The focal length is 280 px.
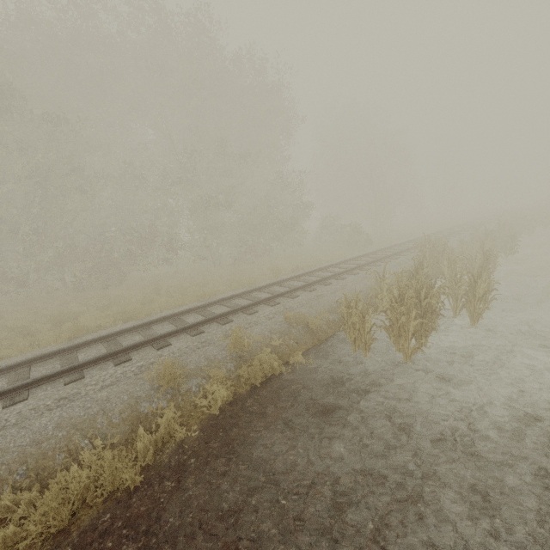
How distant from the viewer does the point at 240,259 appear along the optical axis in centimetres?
2203

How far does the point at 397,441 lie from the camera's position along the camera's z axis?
181 inches

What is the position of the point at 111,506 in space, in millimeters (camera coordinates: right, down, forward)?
(-2374, 3359, 3988)

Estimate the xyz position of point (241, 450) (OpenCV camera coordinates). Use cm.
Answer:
(-58, 302, 472)

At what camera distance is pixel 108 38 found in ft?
50.6

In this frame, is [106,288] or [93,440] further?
[106,288]

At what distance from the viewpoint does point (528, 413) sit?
491 centimetres

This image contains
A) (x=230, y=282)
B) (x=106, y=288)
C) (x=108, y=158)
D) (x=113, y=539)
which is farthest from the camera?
(x=108, y=158)

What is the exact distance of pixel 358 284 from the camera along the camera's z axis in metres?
11.8

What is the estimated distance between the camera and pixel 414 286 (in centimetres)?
729

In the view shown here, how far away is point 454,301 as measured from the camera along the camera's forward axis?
8883 mm

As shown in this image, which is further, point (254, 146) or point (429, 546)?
point (254, 146)

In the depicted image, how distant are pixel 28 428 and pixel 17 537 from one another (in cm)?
186

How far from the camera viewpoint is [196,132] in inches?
711

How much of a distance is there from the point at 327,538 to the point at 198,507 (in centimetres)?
180

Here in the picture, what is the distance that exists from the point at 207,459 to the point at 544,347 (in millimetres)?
8289

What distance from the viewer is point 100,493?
13.0 ft

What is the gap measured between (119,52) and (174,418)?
23141 mm

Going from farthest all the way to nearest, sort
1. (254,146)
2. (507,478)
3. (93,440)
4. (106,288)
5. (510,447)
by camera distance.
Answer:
(254,146)
(106,288)
(93,440)
(510,447)
(507,478)

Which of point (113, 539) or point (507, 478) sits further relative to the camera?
point (507, 478)

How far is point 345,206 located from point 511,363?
100ft

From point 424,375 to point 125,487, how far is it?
6.15 metres

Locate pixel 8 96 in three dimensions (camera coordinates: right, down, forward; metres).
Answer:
(-11.46, -7.66, 11.81)
